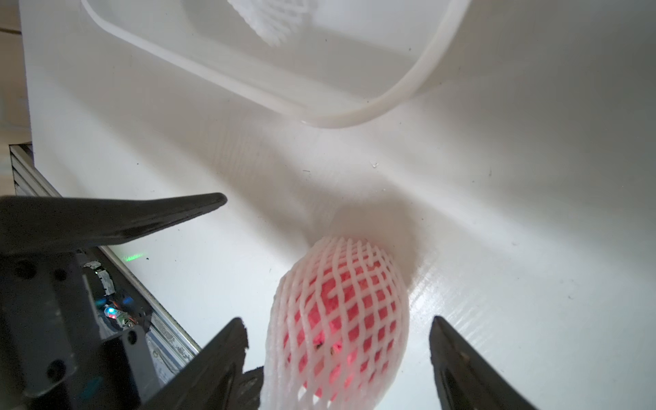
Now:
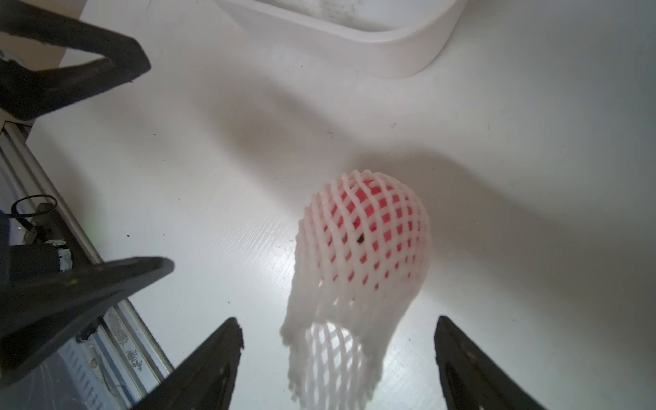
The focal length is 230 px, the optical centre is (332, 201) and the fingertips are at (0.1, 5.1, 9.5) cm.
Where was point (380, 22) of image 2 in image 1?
[345, 32]
